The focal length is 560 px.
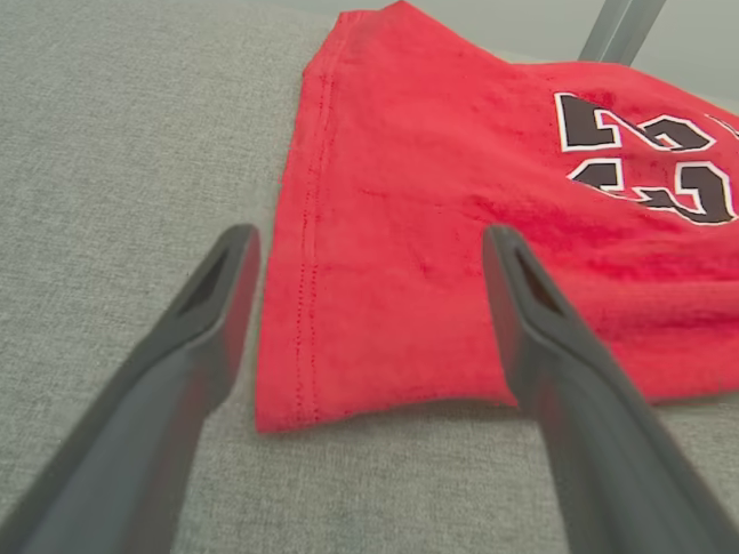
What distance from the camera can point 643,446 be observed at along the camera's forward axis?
6.7 centimetres

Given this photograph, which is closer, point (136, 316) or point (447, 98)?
point (136, 316)

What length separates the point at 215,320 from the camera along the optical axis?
8.2 centimetres

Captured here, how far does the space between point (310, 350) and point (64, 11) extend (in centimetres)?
29.9

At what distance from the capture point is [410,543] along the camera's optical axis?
0.169 metres

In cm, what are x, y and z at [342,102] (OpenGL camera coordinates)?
(-1.4, 9.2, -28.6)

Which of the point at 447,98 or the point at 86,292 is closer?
the point at 86,292

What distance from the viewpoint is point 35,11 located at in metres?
0.325

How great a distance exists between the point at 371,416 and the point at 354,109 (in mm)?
163

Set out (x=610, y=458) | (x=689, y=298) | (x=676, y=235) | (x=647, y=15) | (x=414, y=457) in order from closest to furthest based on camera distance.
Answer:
(x=610, y=458), (x=414, y=457), (x=689, y=298), (x=676, y=235), (x=647, y=15)

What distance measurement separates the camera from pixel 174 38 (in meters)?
0.324

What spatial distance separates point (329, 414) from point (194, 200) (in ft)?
0.364

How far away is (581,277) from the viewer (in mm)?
225

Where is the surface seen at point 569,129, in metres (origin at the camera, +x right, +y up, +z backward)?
(0.105, 0.077, -0.288)

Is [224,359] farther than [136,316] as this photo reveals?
No

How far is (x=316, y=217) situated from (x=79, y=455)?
172 millimetres

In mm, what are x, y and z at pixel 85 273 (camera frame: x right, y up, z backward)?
(-103, 1, -199)

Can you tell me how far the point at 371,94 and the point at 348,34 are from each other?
0.075m

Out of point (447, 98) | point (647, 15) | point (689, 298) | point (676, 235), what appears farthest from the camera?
point (647, 15)

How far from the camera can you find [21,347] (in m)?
0.178

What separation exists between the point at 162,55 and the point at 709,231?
296 millimetres

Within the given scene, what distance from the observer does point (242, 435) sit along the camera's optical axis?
0.177 meters

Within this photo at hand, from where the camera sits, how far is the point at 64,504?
5.9cm
